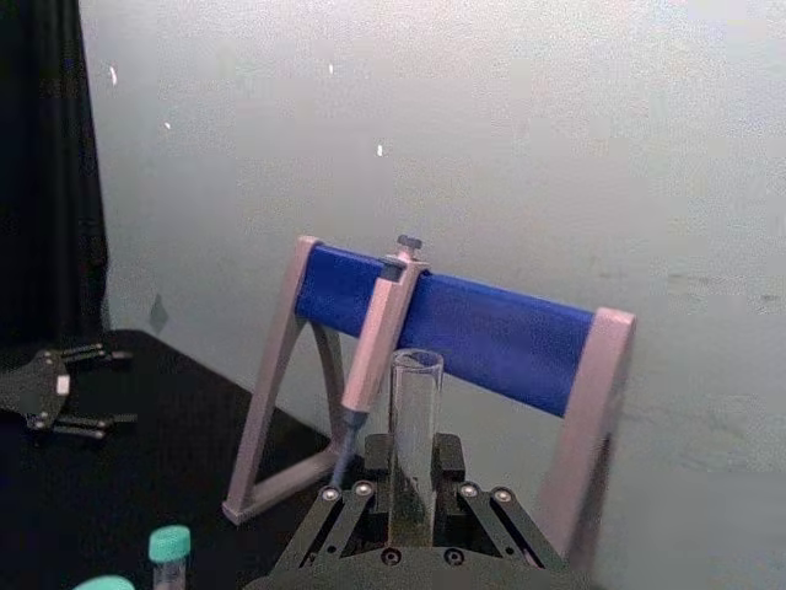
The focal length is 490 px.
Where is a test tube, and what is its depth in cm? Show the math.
Position in the image: (413, 414)
Opposite edges: (390, 447), (434, 448)
Size in the image = sqrt((434 - 390)^2 + (448 - 447)^2) = 44 px
Physical size ≈ 1.3 cm
Distance from the camera = focal length * physical size / size in the image = 490 * 1.3 / 44 = 14.5 cm
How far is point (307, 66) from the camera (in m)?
0.564
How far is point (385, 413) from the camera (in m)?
0.565
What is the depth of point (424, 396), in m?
0.141
